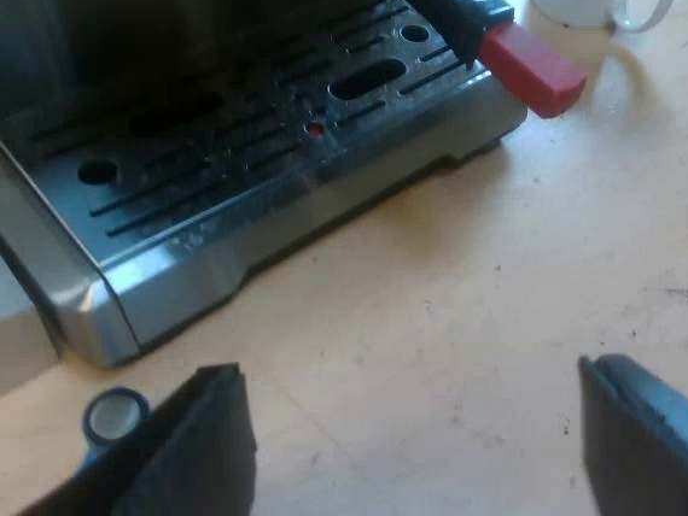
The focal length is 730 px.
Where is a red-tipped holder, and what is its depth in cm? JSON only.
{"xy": [531, 68], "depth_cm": 31.4}
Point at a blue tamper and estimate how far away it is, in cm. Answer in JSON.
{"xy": [115, 417], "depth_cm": 27.7}
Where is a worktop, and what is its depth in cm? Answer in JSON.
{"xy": [507, 299], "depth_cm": 42.5}
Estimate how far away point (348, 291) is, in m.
0.414
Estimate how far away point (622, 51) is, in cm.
59.9
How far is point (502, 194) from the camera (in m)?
0.479
